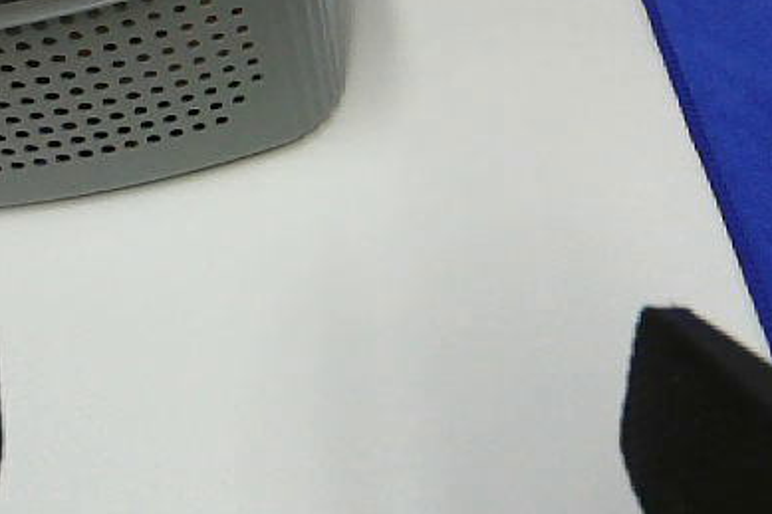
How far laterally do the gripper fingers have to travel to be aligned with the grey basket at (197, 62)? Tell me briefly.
Around 4.2 cm to the left.

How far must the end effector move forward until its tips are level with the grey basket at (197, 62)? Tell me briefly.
Around 28.3 cm forward.

